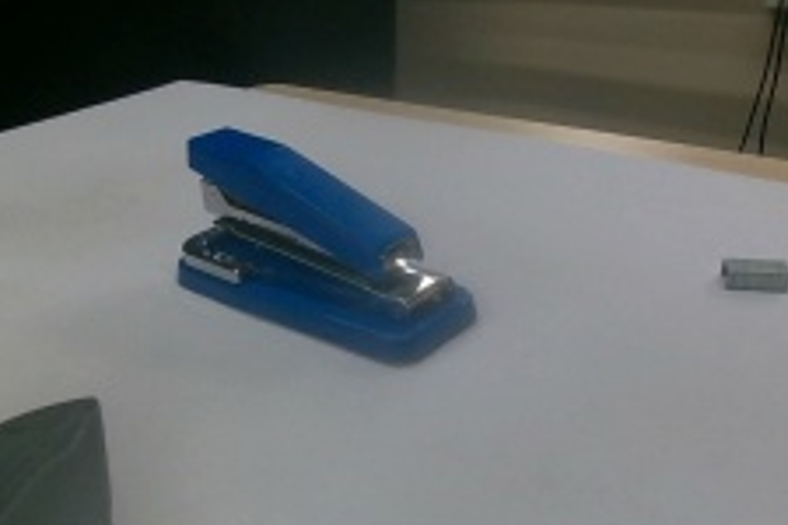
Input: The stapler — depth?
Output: 29.7 cm, roughly.
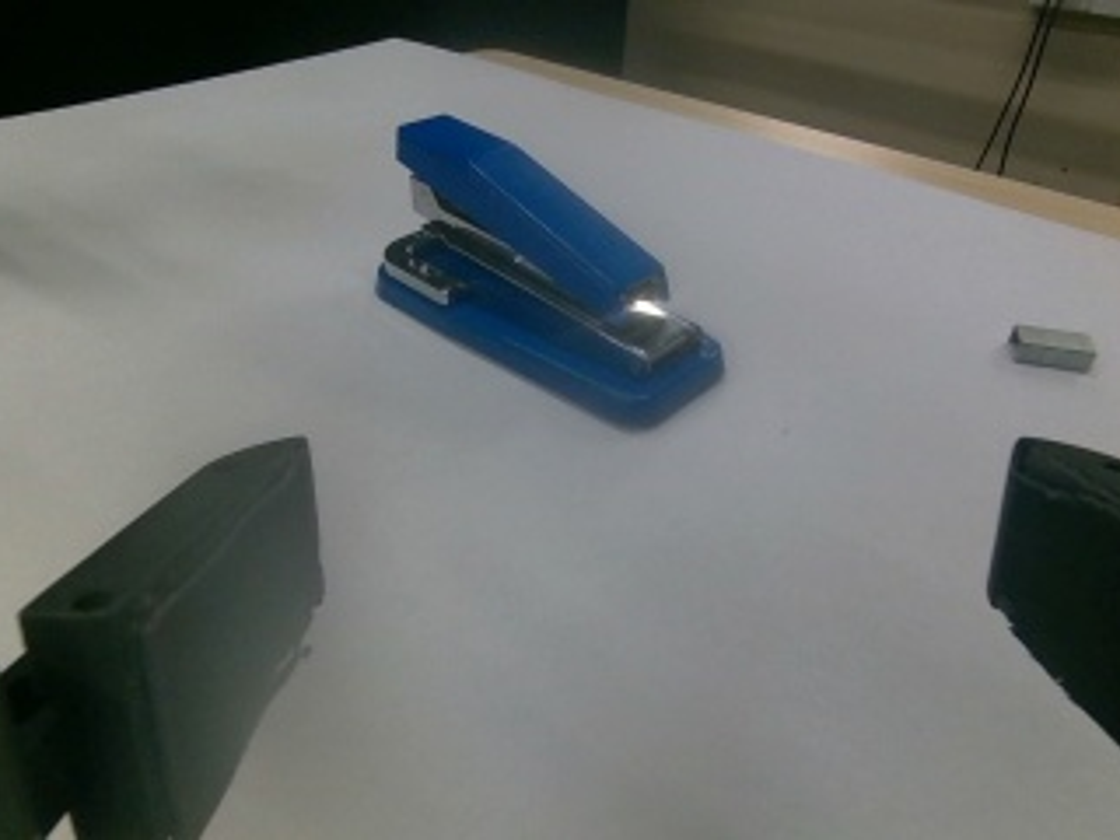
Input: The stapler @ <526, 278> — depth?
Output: 25.3 cm, roughly.
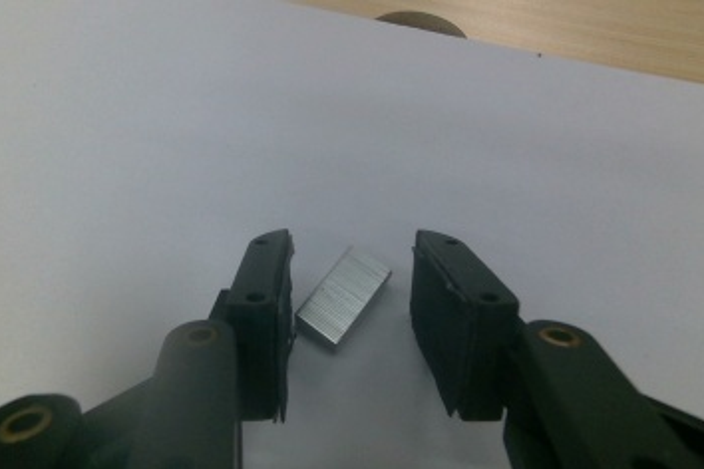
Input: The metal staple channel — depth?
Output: 10.7 cm, roughly.
